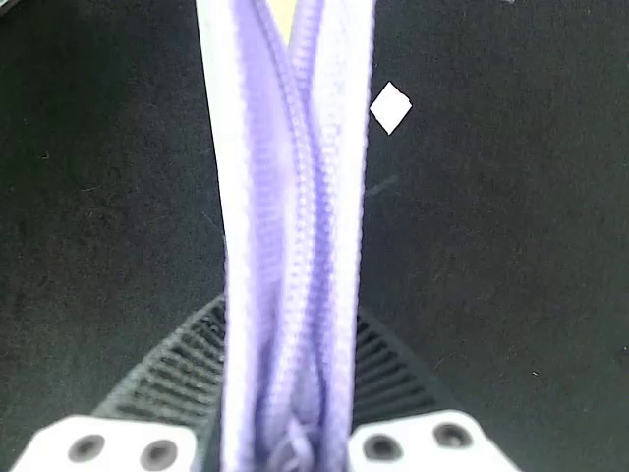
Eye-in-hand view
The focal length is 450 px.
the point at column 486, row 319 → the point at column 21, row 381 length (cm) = 28
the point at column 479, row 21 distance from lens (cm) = 28
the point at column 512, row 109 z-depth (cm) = 28
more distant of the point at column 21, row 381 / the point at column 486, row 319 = point at column 486, row 319
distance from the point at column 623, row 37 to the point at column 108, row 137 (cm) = 33
